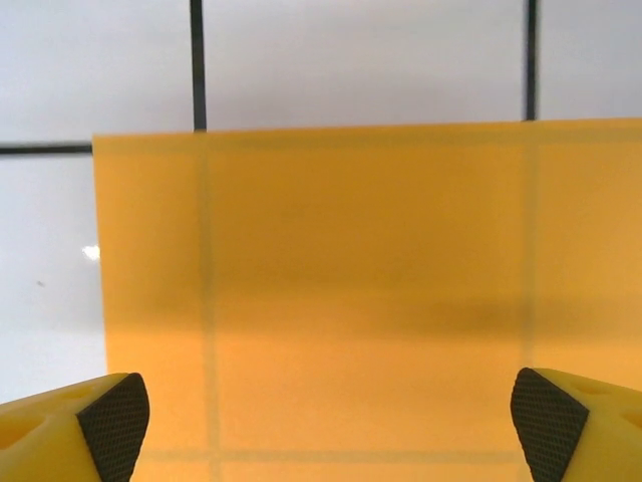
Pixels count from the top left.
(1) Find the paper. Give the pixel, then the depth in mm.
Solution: (351, 302), 124 mm
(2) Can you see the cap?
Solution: no
